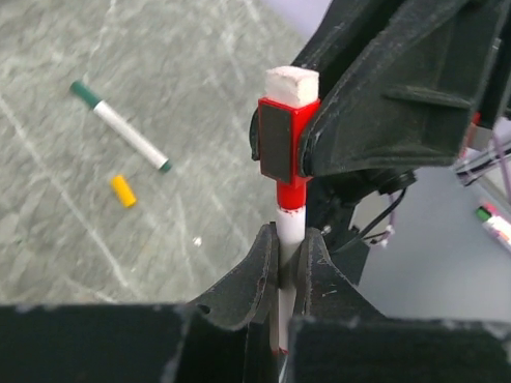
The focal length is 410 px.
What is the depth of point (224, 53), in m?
0.555
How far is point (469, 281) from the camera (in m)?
0.675
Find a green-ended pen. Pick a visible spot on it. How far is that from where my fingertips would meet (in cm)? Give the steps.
Where the fingertips would meet: pixel (296, 236), depth ≈ 14.9 cm
Green-ended pen: pixel (101, 108), depth ≈ 40.2 cm
Ahead = object depth - fingertip depth = 40.2 - 14.9 = 25.3 cm
Right of the fingertips ≈ -20.5 cm
Down from the fingertips ≈ -9.7 cm
Straight-line distance = sqrt(ahead^2 + right^2 + down^2) = sqrt(25.3^2 + (-20.5)^2 + (-9.7)^2) = 34.0 cm
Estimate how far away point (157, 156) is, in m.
0.415
